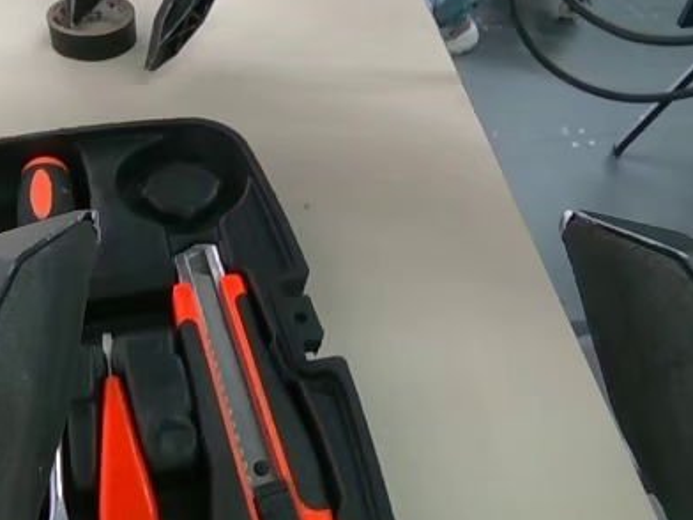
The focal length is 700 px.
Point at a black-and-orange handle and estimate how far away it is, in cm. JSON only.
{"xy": [46, 197], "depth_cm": 29.3}
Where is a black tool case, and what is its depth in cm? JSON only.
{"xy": [172, 188], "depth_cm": 31.2}
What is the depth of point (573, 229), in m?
0.099
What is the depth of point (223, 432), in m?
0.230
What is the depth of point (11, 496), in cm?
7.0
